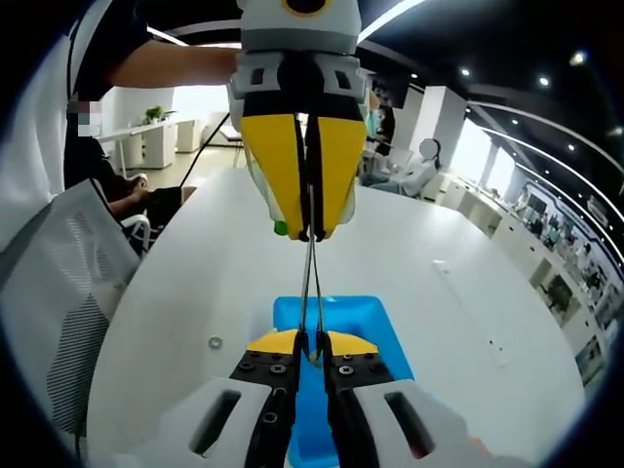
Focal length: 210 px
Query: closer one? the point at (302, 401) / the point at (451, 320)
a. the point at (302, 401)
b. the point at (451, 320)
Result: a
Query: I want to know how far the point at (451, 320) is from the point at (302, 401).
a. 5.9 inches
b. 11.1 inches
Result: b
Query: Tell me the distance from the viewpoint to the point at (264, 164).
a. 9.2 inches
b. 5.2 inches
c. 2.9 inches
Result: c
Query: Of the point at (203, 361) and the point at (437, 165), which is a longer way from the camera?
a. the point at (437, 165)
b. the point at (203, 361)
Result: a
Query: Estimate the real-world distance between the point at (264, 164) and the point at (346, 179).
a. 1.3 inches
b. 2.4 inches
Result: a
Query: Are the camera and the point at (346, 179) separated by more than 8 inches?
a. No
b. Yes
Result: a
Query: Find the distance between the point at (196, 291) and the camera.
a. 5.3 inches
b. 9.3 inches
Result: b
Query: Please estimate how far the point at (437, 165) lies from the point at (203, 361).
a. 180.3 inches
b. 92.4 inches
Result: b
